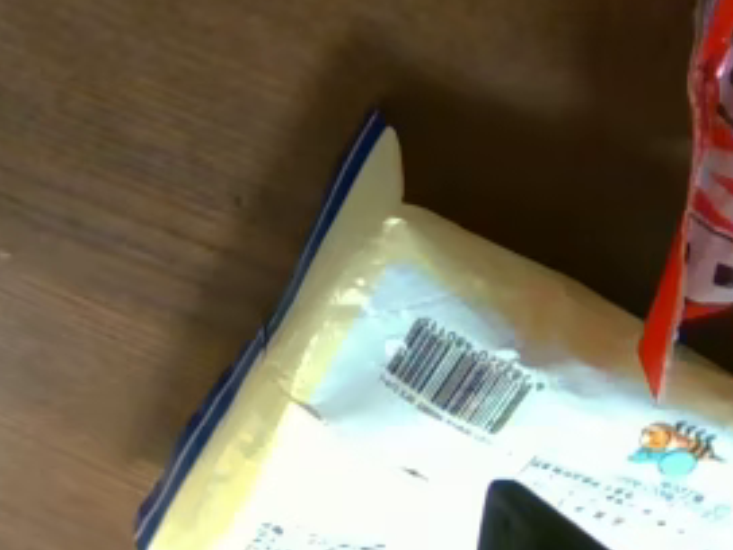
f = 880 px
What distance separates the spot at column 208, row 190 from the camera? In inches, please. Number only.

8.2

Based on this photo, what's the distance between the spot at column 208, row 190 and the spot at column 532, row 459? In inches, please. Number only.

3.7

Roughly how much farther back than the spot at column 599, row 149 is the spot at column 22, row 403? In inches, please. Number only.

1.6

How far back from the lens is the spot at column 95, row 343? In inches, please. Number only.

9.0

